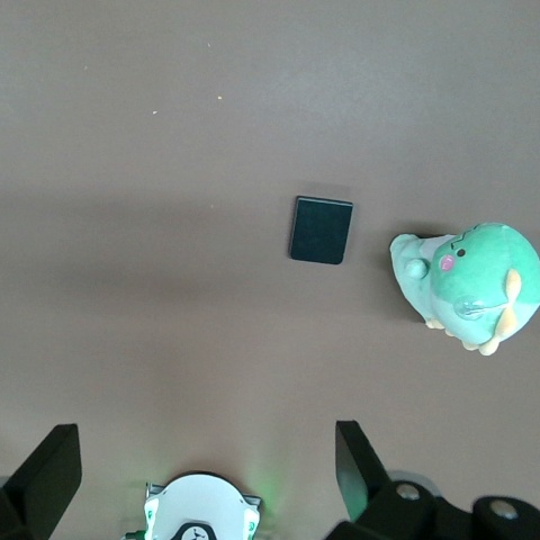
Regardless of distance from the camera, which is larger, the plush near (469, 284) or the phone near (321, 230)?
A: the phone
B: the plush
Answer:
B: the plush
Relative to the phone near (321, 230), where is the plush near (469, 284) along the camera's left/right, up/down and forward/back axes?
A: right: 0.114 meters, then up: 0.067 meters, then back: 0.153 meters
B: left: 0.114 meters, then down: 0.067 meters, then back: 0.153 meters
C: left: 0.114 meters, then up: 0.067 meters, then back: 0.153 meters
D: right: 0.114 meters, then down: 0.067 meters, then back: 0.153 meters
Answer:
D: right: 0.114 meters, then down: 0.067 meters, then back: 0.153 meters
